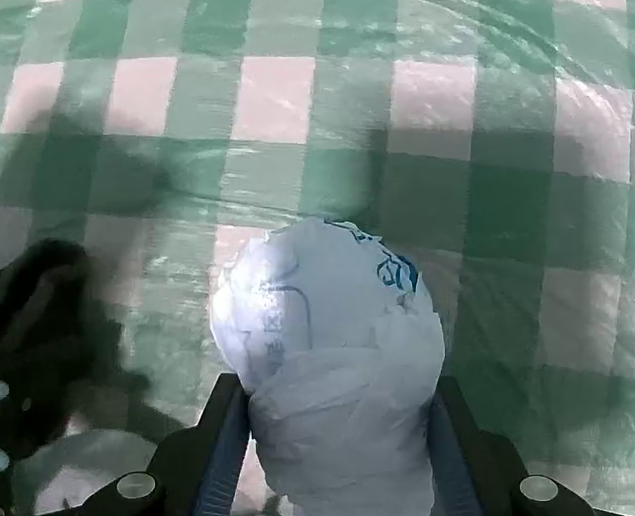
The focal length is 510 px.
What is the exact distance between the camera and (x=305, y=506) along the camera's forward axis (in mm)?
113

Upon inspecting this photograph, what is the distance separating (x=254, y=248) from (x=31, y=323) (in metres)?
0.099

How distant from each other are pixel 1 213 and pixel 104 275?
0.065m

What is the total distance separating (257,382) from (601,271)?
0.409 feet

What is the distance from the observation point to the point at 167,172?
0.193 m

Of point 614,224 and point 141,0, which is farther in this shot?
point 141,0

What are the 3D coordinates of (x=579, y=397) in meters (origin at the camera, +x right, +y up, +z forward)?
(0.090, -0.048, 0.156)

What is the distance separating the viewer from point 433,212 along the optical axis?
17.3cm

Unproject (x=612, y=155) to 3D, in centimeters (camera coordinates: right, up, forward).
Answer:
(10.4, 3.7, 15.8)

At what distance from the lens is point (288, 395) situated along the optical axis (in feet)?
0.328

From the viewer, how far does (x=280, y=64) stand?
18.7 centimetres

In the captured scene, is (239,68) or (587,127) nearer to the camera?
(587,127)

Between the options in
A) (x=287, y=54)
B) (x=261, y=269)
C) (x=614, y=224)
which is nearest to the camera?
(x=261, y=269)

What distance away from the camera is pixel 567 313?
160 mm

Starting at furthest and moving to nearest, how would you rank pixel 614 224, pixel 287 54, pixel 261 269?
1. pixel 287 54
2. pixel 614 224
3. pixel 261 269

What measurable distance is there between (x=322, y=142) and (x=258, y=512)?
0.138m

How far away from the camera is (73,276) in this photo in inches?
7.02

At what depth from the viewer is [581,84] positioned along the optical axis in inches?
6.33

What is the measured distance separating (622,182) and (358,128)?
98 millimetres

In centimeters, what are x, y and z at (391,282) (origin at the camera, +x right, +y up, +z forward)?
(1.6, -0.5, 10.8)

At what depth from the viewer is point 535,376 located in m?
0.160

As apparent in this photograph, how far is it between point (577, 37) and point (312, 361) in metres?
0.152

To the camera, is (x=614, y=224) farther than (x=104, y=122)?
No
